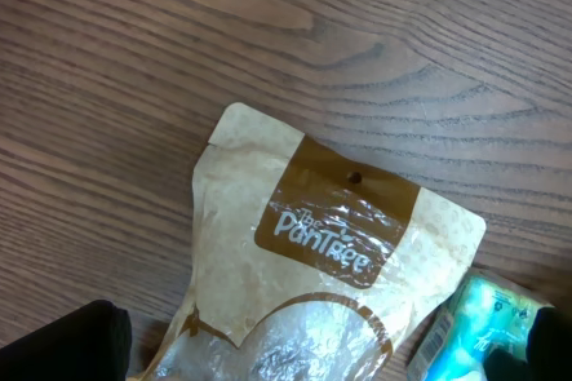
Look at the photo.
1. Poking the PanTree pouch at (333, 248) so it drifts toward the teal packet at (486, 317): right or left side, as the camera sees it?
left
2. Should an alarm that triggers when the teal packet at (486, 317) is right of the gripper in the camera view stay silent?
no
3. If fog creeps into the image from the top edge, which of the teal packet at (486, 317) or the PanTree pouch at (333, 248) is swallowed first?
the PanTree pouch
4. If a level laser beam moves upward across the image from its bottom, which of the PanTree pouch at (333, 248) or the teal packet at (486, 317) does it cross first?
the teal packet
